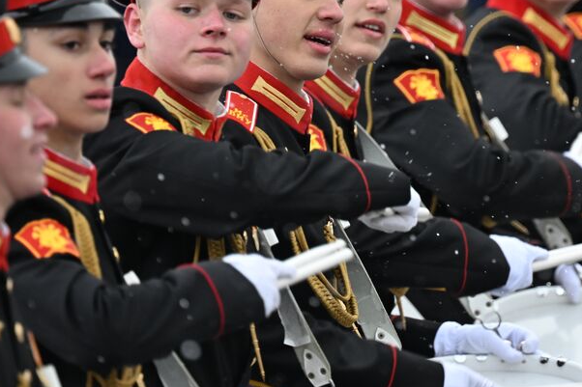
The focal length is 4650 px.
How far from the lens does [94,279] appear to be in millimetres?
8076

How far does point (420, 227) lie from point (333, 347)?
0.84 m

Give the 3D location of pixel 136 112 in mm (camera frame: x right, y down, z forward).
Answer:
(-310, -163, 9365)

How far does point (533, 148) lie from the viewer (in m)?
12.9

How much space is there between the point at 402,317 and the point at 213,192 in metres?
2.20

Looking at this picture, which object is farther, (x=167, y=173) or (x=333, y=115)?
(x=333, y=115)

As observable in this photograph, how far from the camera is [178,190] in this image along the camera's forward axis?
359 inches

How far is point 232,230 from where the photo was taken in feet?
30.4

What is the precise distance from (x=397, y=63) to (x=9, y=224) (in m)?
3.73

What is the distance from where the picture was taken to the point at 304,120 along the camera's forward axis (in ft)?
34.1

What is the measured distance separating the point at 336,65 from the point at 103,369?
3.07 metres

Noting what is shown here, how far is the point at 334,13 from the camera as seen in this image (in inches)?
407

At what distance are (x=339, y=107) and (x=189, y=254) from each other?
174 centimetres

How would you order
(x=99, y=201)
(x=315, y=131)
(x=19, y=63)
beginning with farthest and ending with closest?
(x=315, y=131) → (x=99, y=201) → (x=19, y=63)

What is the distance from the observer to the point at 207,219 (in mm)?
9189

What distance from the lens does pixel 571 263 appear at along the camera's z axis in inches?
466

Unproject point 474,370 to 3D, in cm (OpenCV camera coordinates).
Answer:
(43, 41, 1088)

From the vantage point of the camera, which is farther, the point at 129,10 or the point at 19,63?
the point at 129,10

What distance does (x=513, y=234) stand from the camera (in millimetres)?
12815

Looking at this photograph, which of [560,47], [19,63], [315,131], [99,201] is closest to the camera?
[19,63]

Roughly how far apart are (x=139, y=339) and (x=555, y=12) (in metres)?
5.86

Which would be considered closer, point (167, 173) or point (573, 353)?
point (167, 173)

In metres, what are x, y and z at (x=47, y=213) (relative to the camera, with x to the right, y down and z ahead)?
(-0.43, 0.04, 8.20)
